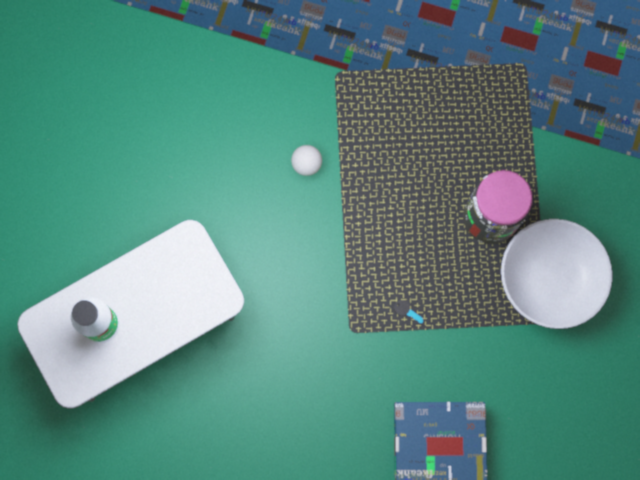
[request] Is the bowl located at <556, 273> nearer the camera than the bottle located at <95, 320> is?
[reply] nope
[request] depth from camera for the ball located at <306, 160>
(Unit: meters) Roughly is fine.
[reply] 1.6 m
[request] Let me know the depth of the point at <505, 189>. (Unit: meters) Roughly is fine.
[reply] 1.5 m
